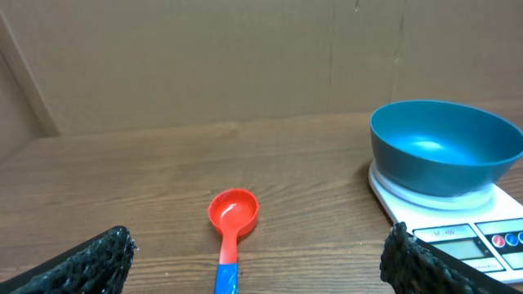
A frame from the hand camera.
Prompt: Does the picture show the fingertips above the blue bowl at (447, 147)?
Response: No.

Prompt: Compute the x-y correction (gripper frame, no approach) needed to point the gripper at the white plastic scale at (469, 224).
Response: Move the gripper 0.237 metres right and 0.139 metres down.

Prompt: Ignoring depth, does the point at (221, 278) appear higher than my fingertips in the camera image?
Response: No.

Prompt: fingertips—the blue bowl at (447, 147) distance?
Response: About 0.405 metres straight-line.

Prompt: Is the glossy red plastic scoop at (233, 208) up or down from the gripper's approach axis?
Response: It's down in the gripper's frame.

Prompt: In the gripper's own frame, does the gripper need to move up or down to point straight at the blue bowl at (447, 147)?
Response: In gripper coordinates, the vertical direction toward the blue bowl at (447, 147) is down.

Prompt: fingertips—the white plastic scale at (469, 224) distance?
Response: About 0.319 metres straight-line.

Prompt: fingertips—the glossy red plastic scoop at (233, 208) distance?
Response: About 0.276 metres straight-line.

